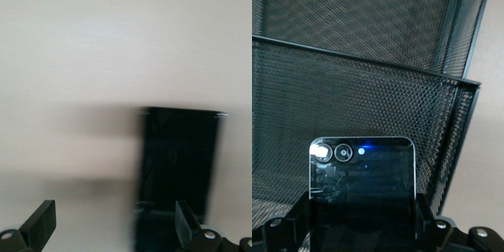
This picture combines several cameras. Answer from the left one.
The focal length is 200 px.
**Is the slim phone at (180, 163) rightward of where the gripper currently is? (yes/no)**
yes

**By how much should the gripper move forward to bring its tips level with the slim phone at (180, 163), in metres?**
~0.022m

